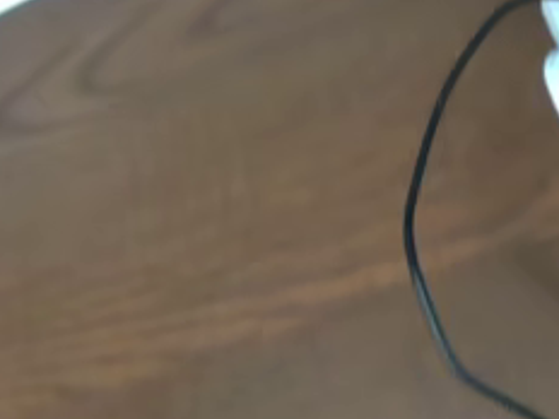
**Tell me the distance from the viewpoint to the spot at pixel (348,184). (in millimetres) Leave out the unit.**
518

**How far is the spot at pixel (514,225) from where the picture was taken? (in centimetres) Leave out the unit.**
45.6

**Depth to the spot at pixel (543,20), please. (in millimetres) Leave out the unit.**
487

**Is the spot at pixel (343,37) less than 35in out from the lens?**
Yep

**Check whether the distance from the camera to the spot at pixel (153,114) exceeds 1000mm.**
Nope

